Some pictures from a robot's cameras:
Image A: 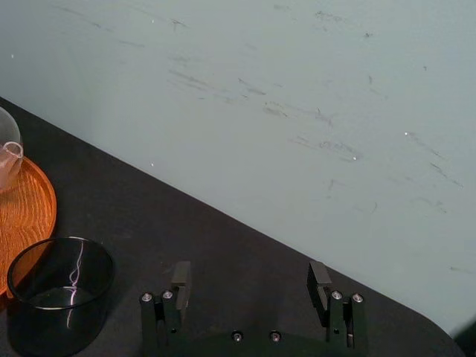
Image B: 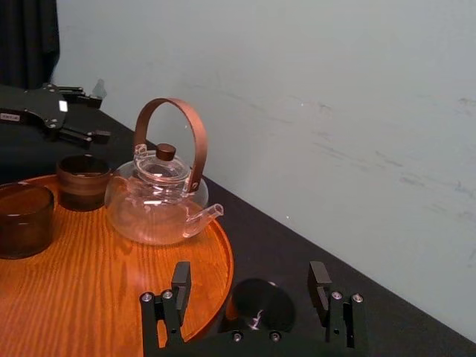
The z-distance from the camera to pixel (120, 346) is 10.4 inches.
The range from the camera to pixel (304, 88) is 19.2 inches.
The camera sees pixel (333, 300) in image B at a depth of 5.9 inches.
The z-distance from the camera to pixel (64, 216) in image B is 15.7 inches.
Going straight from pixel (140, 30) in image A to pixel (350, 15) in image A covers 10.8 inches.
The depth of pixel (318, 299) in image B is 6.2 inches.
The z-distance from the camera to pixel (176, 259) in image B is 15.1 inches.
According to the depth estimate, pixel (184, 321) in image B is 12.1 inches from the camera.
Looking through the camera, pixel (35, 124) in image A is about 18.8 inches away.
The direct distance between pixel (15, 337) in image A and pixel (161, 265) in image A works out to 5.3 inches.
